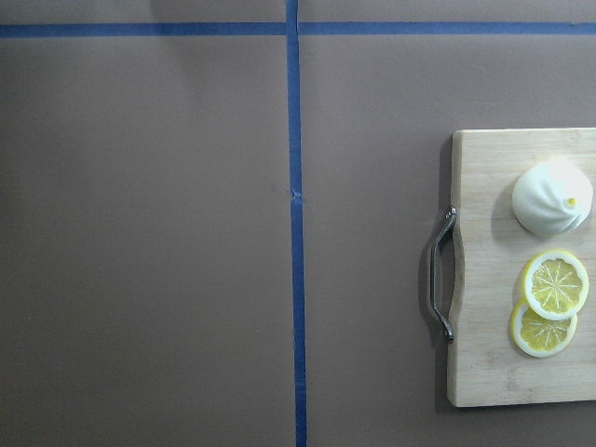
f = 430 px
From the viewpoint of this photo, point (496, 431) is 0.40 meters away.
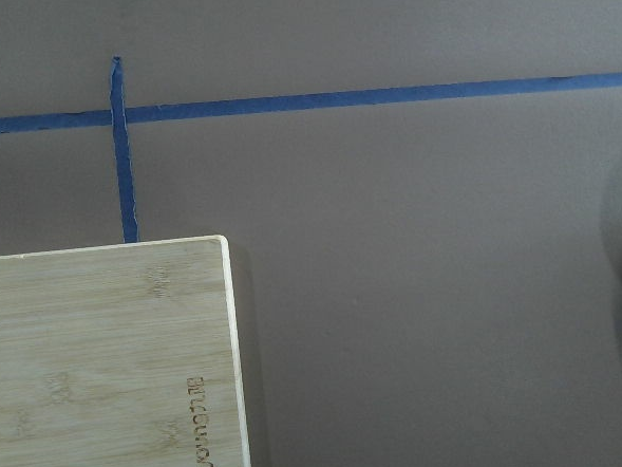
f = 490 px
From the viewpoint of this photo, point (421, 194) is 0.33 meters away.
